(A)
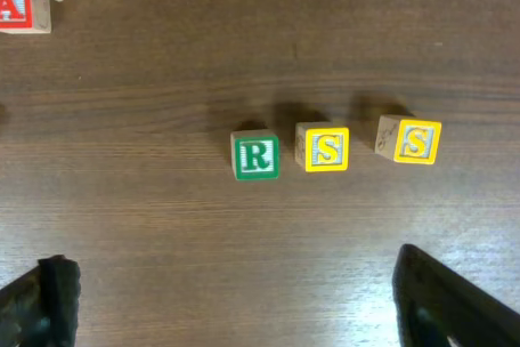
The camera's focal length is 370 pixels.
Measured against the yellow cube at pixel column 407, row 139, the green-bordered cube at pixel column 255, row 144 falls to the left in the image.
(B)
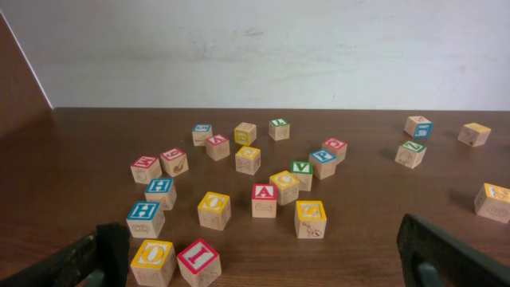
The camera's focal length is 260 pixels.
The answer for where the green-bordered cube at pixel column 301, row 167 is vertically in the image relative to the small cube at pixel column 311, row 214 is up.
